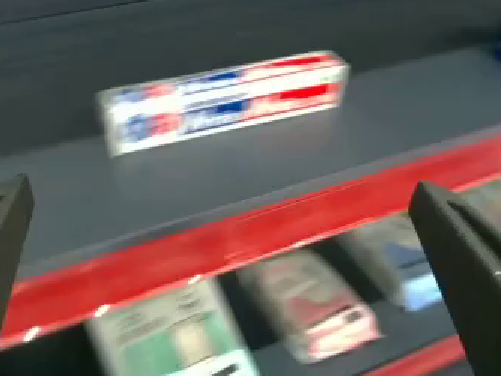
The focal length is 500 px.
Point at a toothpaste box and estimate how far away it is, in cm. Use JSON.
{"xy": [173, 110], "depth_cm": 39.5}
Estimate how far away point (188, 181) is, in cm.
36.7
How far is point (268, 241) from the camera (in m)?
0.35
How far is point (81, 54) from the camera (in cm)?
55.9
